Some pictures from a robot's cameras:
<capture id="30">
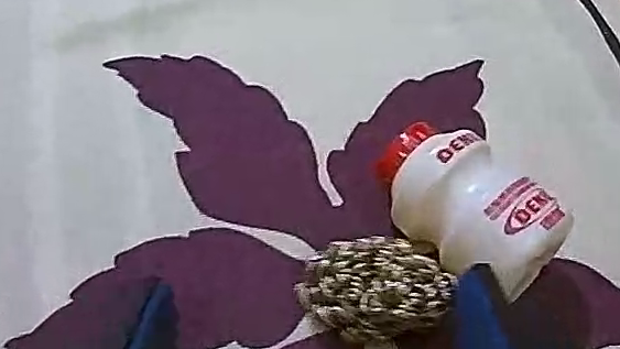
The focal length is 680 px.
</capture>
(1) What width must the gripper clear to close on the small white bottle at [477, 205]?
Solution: about 22 millimetres
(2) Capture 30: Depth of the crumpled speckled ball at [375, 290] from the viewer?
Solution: about 128 millimetres
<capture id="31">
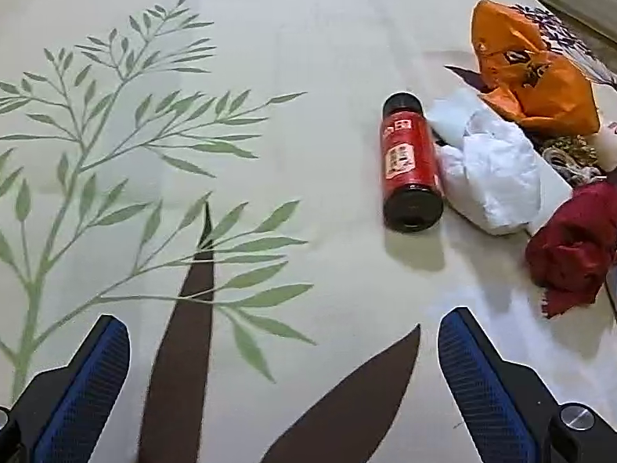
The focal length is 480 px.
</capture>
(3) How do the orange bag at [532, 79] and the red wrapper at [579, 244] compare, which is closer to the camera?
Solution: the red wrapper
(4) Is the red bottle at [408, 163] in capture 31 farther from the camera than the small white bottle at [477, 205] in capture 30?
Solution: yep
